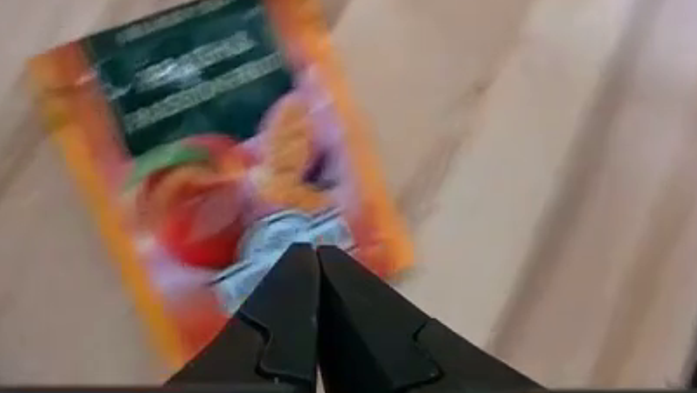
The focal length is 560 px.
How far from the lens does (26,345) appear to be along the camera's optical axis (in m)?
0.100

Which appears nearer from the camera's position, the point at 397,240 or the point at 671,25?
the point at 397,240

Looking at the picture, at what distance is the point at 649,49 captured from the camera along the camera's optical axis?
0.215 meters

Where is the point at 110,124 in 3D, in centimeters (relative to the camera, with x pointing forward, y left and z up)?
(10.7, 4.7, 1.4)

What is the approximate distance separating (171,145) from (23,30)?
0.036m

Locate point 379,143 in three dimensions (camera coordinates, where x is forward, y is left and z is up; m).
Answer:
(0.147, -0.007, 0.014)

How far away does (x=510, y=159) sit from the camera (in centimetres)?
17.5

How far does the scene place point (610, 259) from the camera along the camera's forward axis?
0.659ft

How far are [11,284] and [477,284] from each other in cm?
12.0

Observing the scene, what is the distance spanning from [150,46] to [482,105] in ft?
0.320

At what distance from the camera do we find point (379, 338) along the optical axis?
71 millimetres

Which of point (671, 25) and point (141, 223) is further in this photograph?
point (671, 25)

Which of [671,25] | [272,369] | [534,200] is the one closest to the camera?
[272,369]

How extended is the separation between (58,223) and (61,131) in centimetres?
1.8

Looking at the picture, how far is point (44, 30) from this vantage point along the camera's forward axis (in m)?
0.102

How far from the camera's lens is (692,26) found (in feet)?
0.761

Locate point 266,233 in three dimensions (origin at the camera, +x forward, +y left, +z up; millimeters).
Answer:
(125, 18, -8)

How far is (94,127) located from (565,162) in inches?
5.69

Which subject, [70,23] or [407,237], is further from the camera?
[407,237]

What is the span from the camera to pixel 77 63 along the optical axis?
0.104 meters

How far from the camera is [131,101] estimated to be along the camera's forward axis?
109 millimetres

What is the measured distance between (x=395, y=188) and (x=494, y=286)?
1.79 inches

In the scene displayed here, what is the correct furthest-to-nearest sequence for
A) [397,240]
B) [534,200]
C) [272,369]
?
[534,200] > [397,240] > [272,369]
